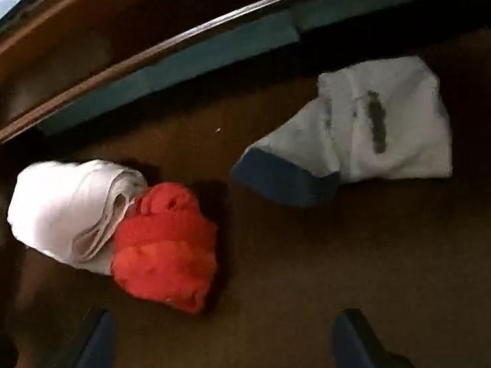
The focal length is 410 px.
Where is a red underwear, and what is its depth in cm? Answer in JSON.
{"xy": [166, 247], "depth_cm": 20.8}
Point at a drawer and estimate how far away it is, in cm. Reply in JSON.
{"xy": [418, 283], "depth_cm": 18.3}
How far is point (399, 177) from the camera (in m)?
0.206
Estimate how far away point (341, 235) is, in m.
0.213
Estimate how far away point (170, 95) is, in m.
0.325
